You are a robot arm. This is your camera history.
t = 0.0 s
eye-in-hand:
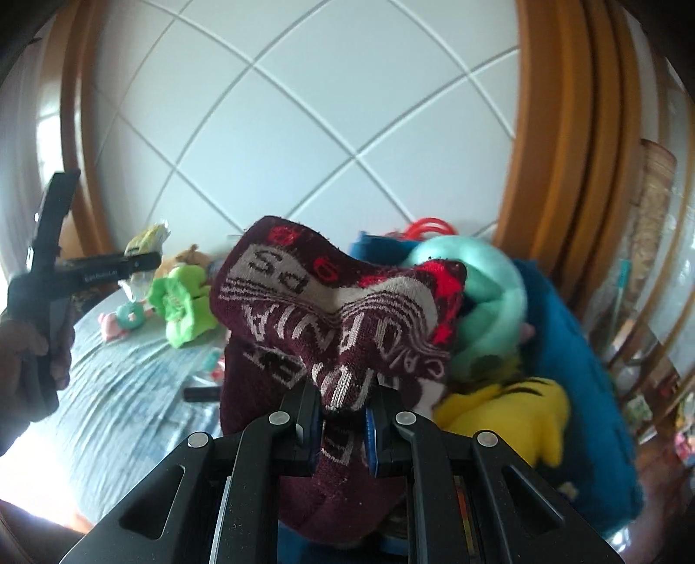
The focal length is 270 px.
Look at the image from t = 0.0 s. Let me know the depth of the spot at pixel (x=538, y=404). 260 mm
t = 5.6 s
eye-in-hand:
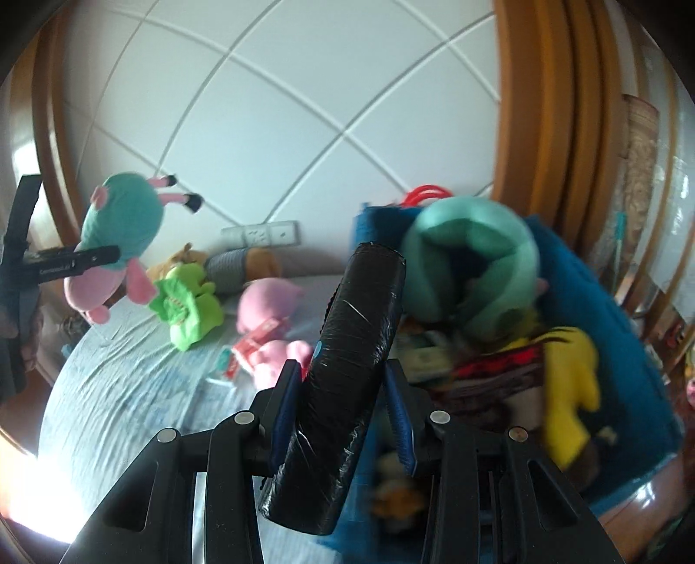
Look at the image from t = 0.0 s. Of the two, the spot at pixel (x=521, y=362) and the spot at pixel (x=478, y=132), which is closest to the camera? The spot at pixel (x=521, y=362)
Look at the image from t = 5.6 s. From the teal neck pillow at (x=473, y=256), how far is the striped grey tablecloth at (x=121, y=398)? 907 mm
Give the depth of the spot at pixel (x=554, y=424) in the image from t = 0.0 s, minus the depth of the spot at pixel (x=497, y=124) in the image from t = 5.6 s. -348 mm
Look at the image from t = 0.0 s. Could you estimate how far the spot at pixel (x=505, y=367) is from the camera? 406 mm
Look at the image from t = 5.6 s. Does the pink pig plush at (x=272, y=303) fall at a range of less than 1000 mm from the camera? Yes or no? Yes
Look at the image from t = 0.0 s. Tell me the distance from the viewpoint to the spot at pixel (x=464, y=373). 398 mm
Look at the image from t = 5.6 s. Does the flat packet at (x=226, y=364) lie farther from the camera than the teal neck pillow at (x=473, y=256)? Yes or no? Yes
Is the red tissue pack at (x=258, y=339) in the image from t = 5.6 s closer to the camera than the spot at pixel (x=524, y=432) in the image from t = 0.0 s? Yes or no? No
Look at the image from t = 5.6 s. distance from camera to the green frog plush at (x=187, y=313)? 606 mm
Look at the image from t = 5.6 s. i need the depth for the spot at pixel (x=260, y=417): 76 mm
